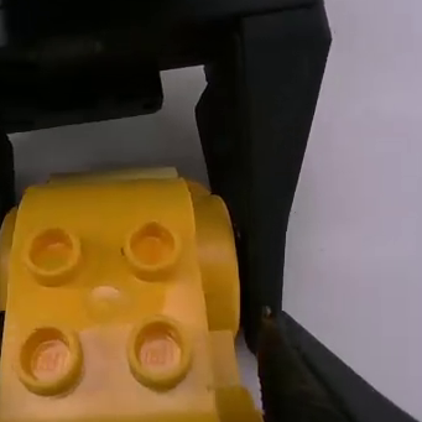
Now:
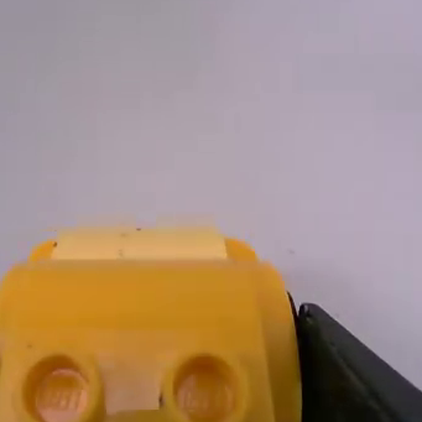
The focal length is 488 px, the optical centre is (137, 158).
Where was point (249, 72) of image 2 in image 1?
hidden
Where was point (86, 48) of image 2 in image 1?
hidden
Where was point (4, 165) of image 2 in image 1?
hidden
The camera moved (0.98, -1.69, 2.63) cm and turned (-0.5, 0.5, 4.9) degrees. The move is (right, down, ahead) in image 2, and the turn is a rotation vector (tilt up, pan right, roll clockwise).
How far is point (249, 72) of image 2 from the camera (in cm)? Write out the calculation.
Match in image 1: hidden, so can't triangulate
Depth ≈ 16.4 cm
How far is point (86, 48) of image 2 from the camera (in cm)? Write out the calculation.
Match in image 1: hidden, so can't triangulate
Depth ≈ 17.7 cm
